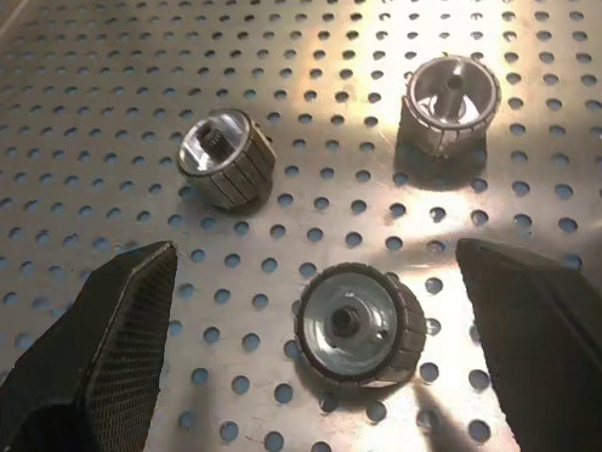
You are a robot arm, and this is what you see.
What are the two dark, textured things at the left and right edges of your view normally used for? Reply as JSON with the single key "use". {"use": "gripping and holding objects"}
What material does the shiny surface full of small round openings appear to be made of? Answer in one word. Metal
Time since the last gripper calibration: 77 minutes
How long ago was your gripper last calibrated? My gripper was last calibrated 77 minutes ago.
Which is the closer of the two, point <21, 256> or the roller at <358, 323>? roller at <358, 323>
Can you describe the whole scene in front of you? I'm looking down at a shiny metal surface covered in rows of small round holes. Three short cylindrical metal parts with grooved sides and open, hollow tops are spread out on it. My two dark, textured gripper fingers come in from the left and right edges.
Pick the farther one: point <239, 174> or point <277, 7>. point <277, 7>
